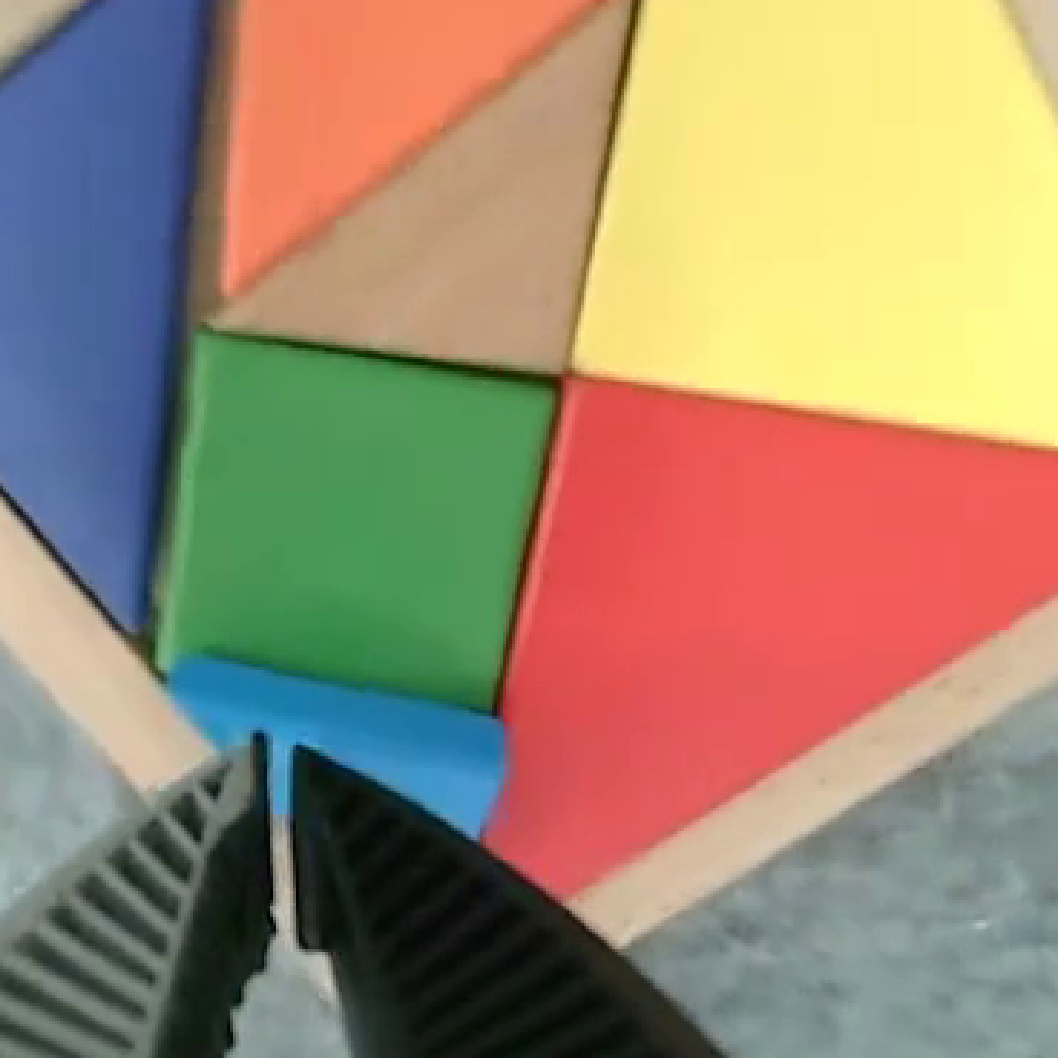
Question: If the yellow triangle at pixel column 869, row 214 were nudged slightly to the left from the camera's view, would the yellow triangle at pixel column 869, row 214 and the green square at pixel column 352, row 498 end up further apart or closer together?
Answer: closer together

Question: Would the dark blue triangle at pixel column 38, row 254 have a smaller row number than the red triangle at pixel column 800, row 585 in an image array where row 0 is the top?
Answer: yes

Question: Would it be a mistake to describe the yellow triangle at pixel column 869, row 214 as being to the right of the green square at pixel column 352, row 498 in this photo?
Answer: no

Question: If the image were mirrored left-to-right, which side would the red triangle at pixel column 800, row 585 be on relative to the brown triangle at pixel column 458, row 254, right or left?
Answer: left

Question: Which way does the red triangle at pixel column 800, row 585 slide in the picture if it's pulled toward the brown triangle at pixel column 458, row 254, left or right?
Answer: left

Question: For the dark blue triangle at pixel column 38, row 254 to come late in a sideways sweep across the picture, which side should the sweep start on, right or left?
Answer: right

